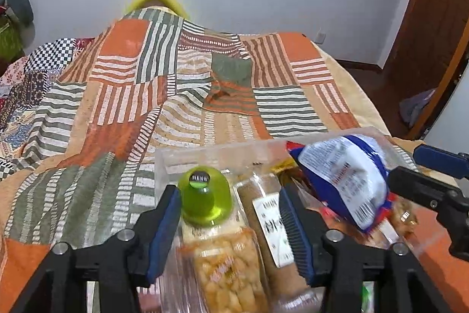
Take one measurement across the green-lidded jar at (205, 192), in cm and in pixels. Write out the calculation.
True size ≈ 5.3 cm
Edge pixels: (202, 165), (210, 228)
Apparent size = sqrt((210 - 202)^2 + (228 - 165)^2) = 64 px
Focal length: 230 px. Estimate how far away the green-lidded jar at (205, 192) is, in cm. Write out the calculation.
Distance = focal length * true size / apparent size = 230 * 5.3 / 64 = 19.0 cm
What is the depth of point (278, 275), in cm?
15.2
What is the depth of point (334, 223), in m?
0.16
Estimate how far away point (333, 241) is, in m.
0.07
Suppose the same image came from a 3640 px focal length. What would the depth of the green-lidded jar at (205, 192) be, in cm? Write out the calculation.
Distance = focal length * true size / apparent size = 3640 * 5.3 / 64 = 301.4 cm
